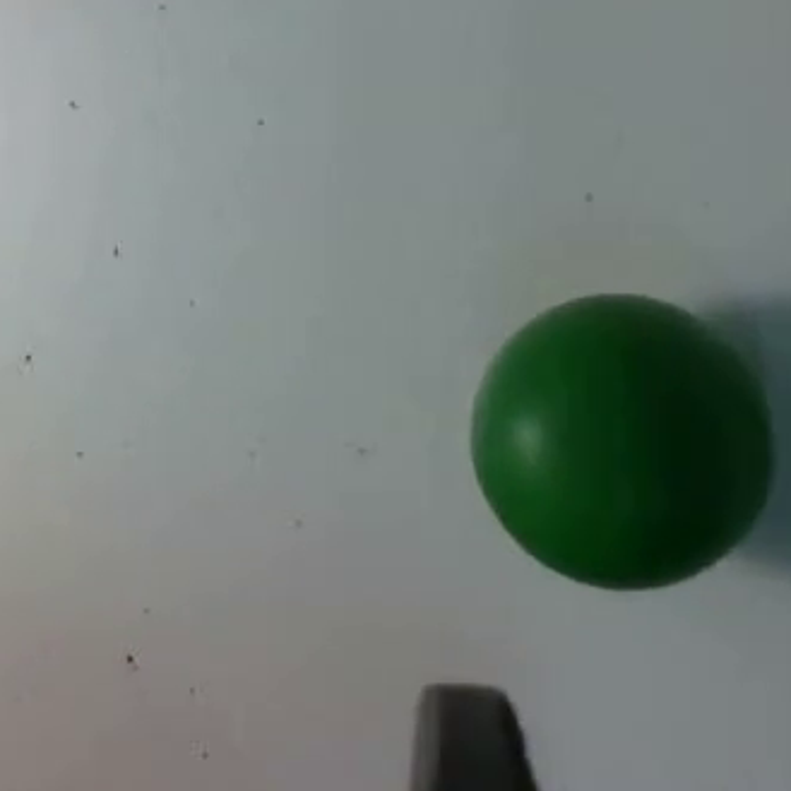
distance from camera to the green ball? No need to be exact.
197 millimeters.
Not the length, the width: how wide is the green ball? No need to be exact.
42 millimeters.
